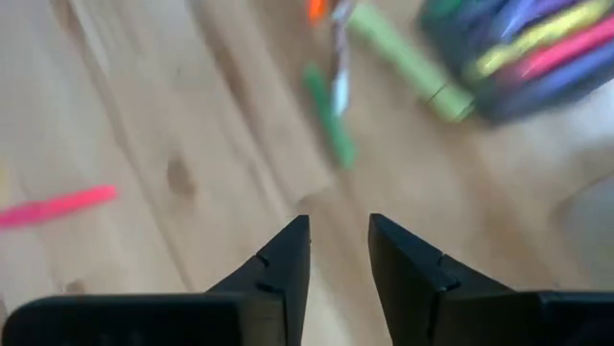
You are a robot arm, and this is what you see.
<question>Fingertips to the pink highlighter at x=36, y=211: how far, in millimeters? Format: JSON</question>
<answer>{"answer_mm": 262}</answer>
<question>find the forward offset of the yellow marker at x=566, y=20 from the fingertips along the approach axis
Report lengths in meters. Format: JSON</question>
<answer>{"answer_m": 0.172}</answer>
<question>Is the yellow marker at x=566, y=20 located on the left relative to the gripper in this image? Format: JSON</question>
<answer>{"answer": false}</answer>
